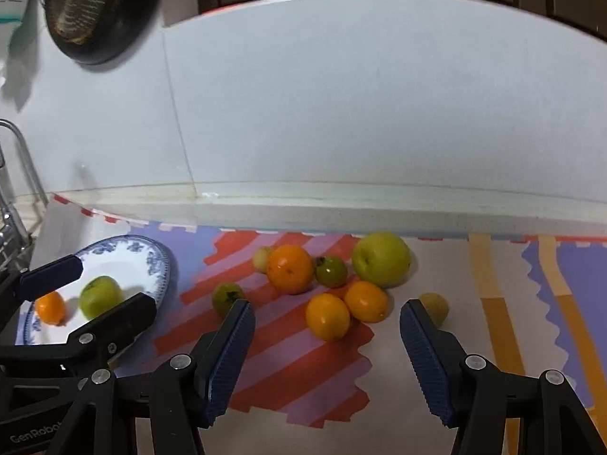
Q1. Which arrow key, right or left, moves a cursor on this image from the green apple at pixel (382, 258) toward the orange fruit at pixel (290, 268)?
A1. Left

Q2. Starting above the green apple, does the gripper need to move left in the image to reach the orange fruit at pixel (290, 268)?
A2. Yes

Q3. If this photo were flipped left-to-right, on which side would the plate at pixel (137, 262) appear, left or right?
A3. Right

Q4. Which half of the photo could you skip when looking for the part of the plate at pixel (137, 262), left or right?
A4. Right

